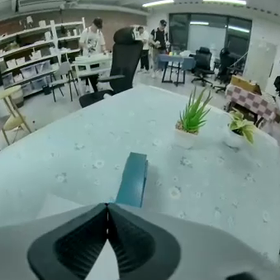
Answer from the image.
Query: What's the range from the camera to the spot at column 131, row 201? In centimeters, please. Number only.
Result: 14
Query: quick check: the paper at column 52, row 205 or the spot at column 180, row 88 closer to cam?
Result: paper at column 52, row 205
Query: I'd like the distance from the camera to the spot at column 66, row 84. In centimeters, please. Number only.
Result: 318
